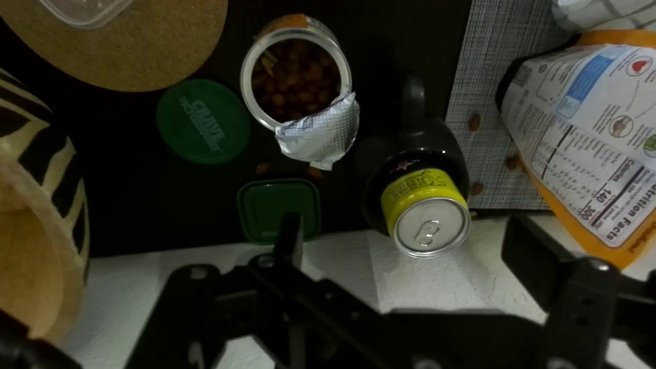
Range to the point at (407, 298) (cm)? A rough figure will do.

38 centimetres.

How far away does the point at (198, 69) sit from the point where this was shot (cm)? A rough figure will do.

34 centimetres.

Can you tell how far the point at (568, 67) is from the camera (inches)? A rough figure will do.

12 inches.

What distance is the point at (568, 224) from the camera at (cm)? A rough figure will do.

28 centimetres.

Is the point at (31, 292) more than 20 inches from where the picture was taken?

No.

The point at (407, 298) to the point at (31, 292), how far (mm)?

346 millimetres.

